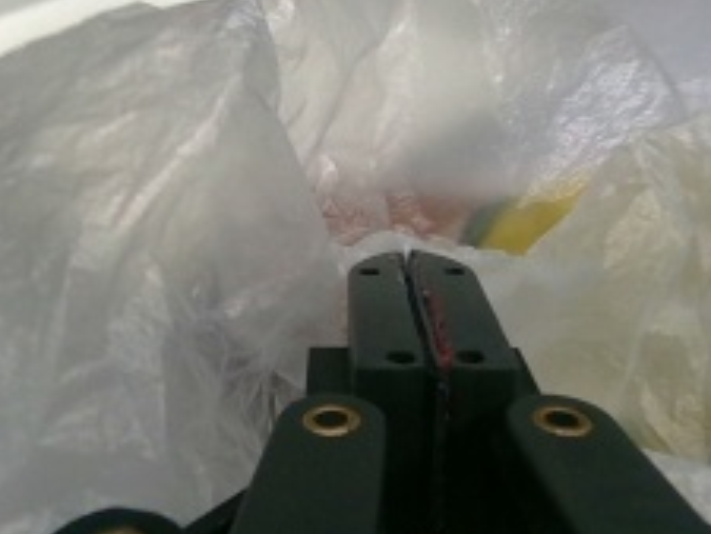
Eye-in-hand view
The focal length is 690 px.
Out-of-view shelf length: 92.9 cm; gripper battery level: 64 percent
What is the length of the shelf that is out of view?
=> 92.9 cm
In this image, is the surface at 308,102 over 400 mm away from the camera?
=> Nope
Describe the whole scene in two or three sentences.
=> A dark two-fingered gripper reaches up from the bottom of the picture with its fingers closed together. Crumpled, see-through plastic surrounds it on both sides and behind. Something yellow and something reddish show beyond the gripper's tips.
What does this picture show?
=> It shows a dark gripper with closed fingers in front of crumpled translucent plastic, with patches of yellow and red behind it.
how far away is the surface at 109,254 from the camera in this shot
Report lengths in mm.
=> Around 168 mm
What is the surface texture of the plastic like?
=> Crinkled and shiny
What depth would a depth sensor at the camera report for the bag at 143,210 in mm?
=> Around 170 mm
